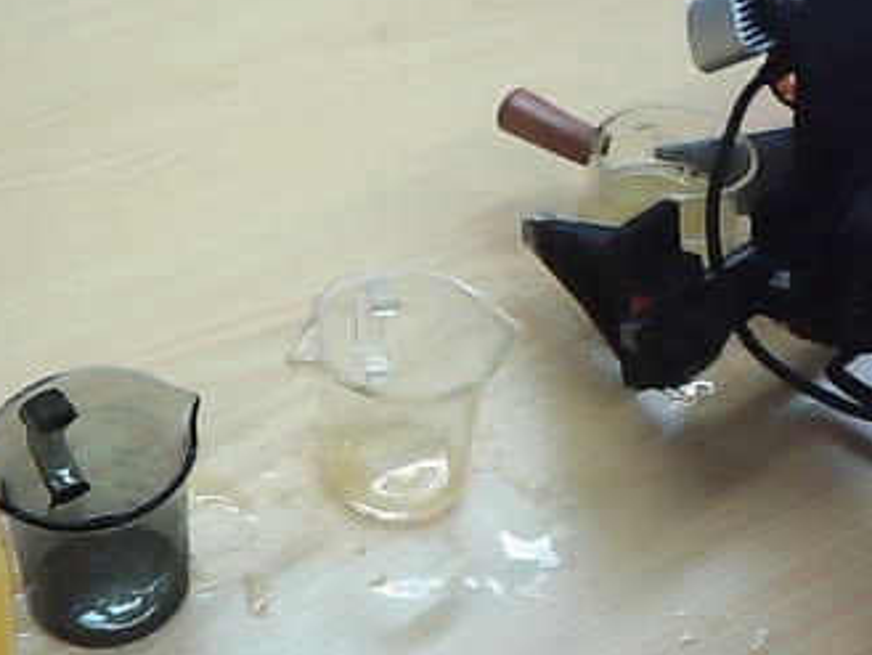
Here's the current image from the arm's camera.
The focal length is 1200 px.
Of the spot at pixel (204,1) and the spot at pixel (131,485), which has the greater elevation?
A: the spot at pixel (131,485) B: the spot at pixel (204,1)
A: the spot at pixel (131,485)
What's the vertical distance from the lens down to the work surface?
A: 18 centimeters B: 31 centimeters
B: 31 centimeters
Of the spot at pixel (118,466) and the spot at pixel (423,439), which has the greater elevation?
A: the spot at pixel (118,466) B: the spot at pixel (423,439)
A: the spot at pixel (118,466)
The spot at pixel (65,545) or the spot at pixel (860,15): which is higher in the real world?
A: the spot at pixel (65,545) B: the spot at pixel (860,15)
B: the spot at pixel (860,15)
